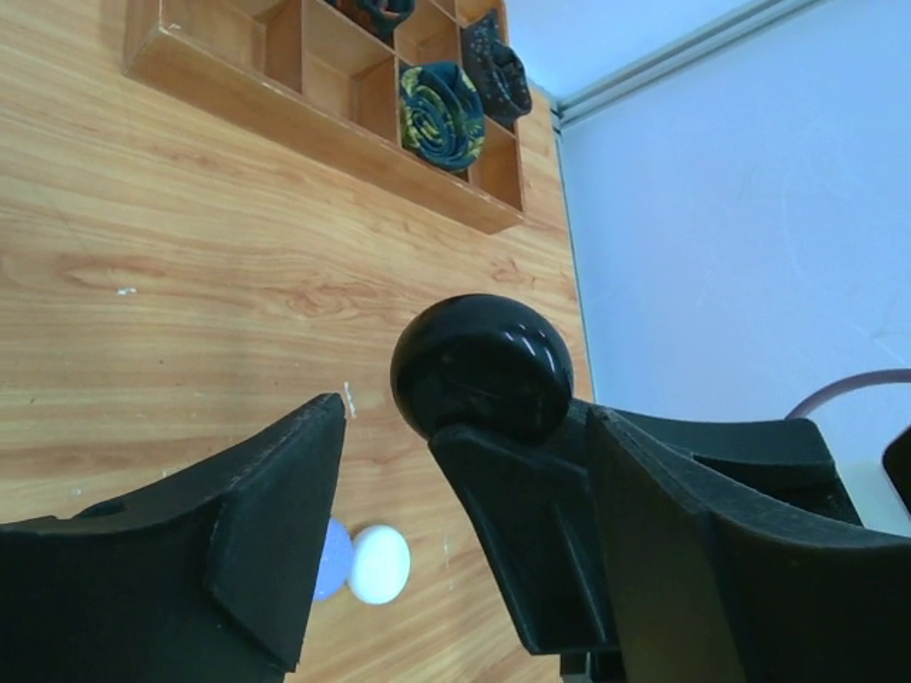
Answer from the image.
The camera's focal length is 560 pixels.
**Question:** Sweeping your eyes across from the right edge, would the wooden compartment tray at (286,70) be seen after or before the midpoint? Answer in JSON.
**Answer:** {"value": "after"}

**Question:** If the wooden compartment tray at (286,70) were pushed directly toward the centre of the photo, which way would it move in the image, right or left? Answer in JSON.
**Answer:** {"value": "right"}

